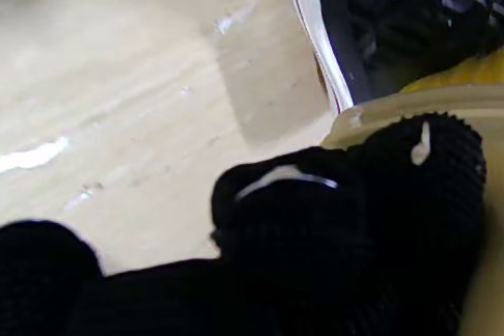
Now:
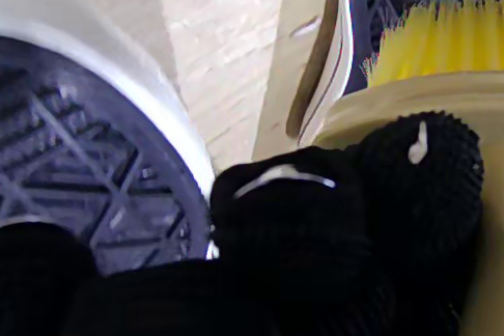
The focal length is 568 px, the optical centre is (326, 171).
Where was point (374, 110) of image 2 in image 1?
moved
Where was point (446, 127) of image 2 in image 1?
on the gripper
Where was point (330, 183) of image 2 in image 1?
on the gripper
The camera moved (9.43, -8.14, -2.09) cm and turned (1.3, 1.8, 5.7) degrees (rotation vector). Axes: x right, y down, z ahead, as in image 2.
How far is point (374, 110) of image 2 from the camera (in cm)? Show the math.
In image 1: it moved, so can't triangulate
Depth ≈ 10.8 cm
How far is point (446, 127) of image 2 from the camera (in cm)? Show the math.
In image 1: it moves with the camera, so can't triangulate
Depth ≈ 7.5 cm
